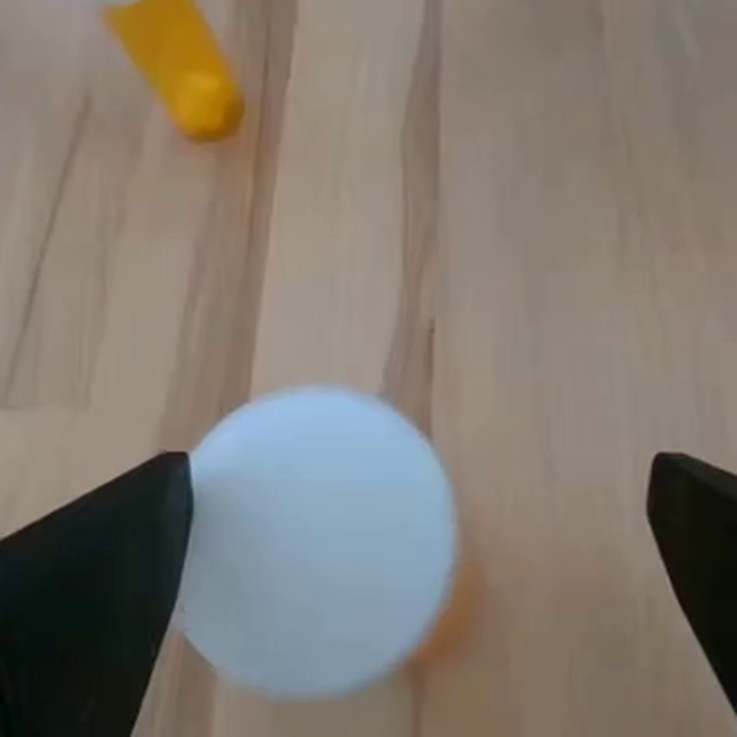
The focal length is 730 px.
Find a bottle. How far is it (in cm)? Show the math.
Location: (162, 28)
Edges: (129, 55), (196, 7)
Size in pixels = √((196 − 129)² + (55 − 7)²) = 82 px
Actual size ≈ 2.2 cm
Distance = focal length × actual size ÷ size in pixels = 730 × 2.2 ÷ 82 = 19.6 cm
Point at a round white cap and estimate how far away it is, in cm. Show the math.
Location: (317, 576)
Edges: (308, 697), (333, 390)
Size in pixels = √((333 − 308)² + (697 − 390)²) = 308 px
Actual size ≈ 4.4 cm
Distance = focal length × actual size ÷ size in pixels = 730 × 4.4 ÷ 308 = 10.4 cm
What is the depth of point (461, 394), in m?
0.178
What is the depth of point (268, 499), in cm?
10.9
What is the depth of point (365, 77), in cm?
22.0
